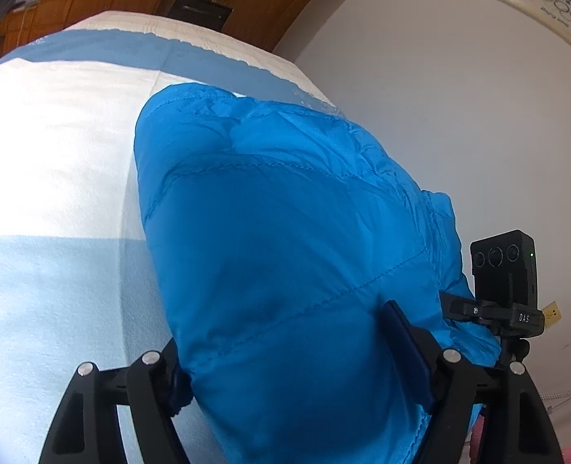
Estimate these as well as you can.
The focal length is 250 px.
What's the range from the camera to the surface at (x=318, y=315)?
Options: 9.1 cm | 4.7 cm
9.1 cm
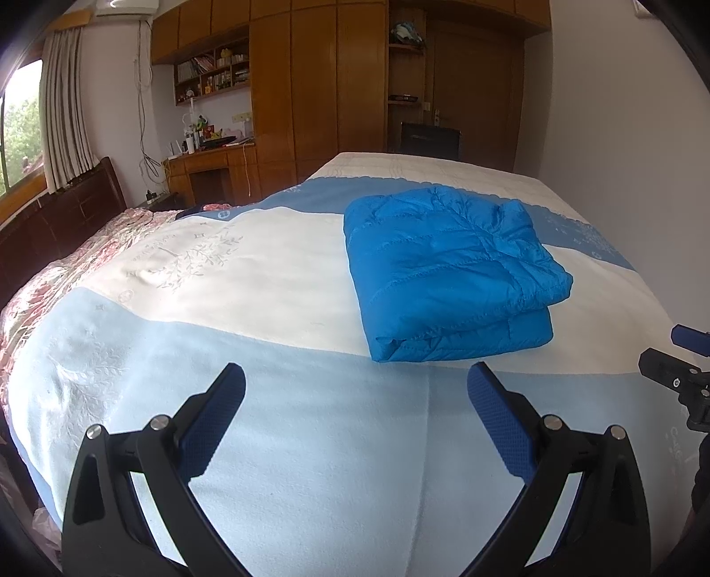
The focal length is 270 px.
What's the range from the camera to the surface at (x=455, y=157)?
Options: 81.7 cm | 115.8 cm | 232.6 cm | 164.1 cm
164.1 cm
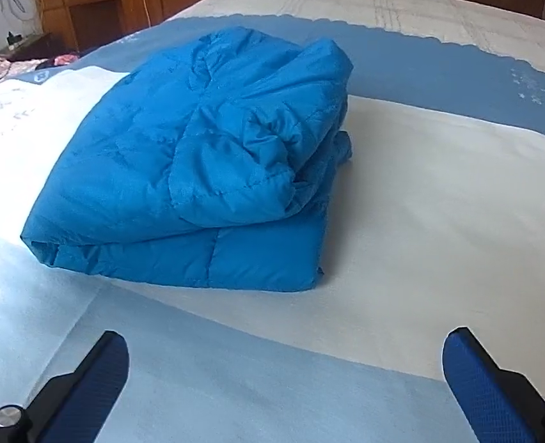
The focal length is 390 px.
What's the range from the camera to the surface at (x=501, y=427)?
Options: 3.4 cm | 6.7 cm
6.7 cm
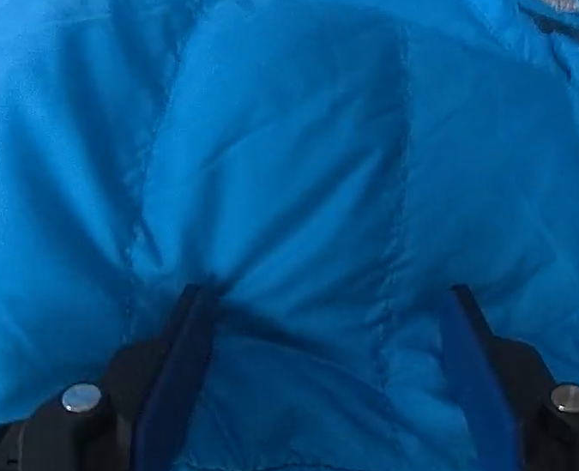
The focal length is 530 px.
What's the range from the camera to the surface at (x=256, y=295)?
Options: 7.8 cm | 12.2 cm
12.2 cm
